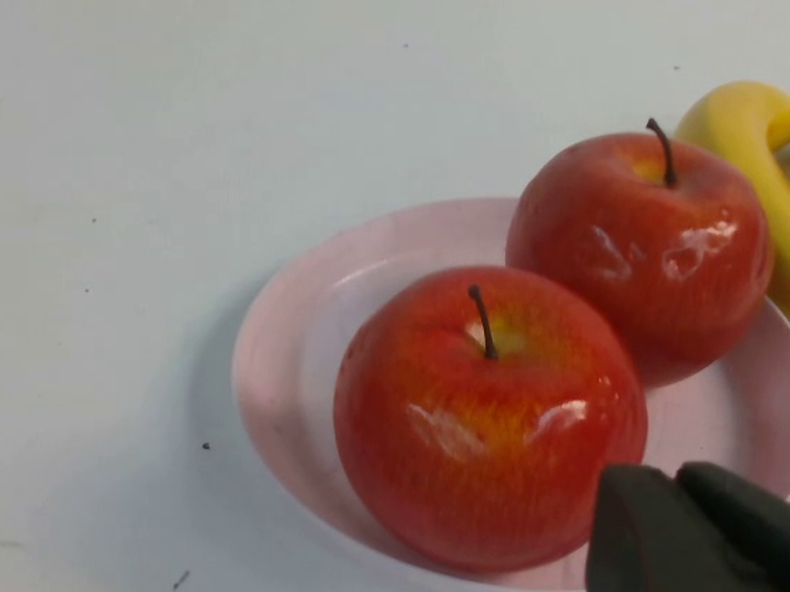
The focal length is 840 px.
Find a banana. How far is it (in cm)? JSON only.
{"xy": [741, 119], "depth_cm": 34.0}
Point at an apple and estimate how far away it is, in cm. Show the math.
Position in the image: (489, 393)
Endpoints: (401, 540), (568, 291)
Size in pixels = sqrt((568 - 401)^2 + (540 - 291)^2) = 300 px
Actual size: about 7.4 cm
Depth = focal length * actual size / size in pixels = 840 * 7.4 / 300 = 20.7 cm
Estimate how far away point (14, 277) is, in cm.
35.6
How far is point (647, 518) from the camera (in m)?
0.093
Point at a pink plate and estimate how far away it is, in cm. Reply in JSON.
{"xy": [723, 417], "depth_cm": 27.2}
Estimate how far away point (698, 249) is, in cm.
23.2
